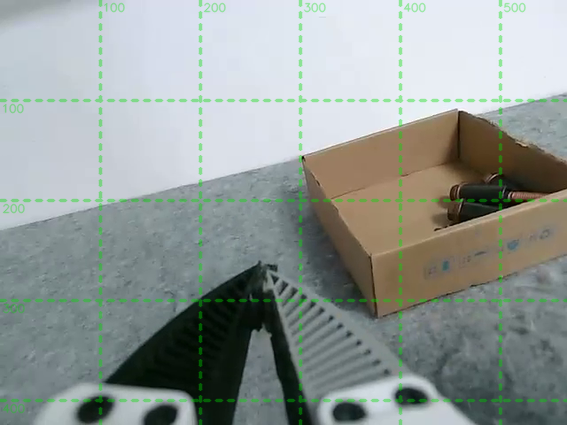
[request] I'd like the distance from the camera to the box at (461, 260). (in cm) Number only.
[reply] 23.8
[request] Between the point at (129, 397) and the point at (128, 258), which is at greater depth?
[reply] point at (128, 258)
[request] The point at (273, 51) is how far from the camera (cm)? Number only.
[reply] 39.7
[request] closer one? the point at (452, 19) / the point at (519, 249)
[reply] point at (519, 249)
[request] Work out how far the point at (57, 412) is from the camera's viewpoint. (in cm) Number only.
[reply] 7.1
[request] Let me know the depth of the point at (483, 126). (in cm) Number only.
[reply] 33.2
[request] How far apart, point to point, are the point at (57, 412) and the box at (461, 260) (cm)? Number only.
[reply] 22.1
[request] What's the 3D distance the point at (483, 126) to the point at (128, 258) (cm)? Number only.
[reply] 33.0
